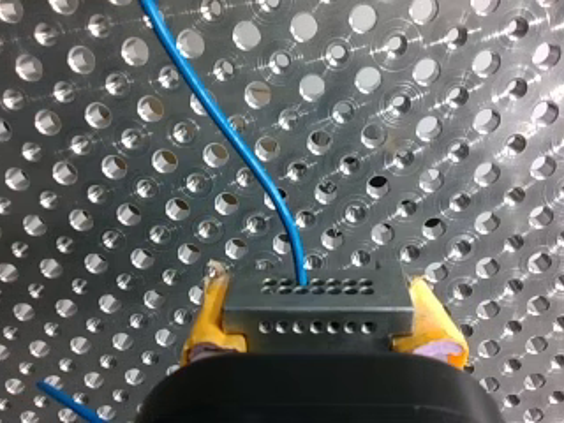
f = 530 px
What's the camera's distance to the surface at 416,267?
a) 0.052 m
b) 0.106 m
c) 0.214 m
c
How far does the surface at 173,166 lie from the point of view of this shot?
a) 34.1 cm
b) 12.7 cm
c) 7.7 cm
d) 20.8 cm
d
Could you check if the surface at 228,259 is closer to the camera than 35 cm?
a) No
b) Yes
b
